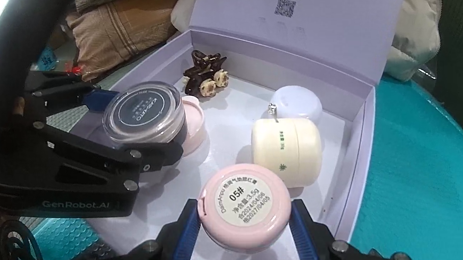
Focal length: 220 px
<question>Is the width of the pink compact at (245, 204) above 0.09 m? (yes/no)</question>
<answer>No</answer>
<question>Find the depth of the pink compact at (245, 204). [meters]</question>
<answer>0.105 m</answer>
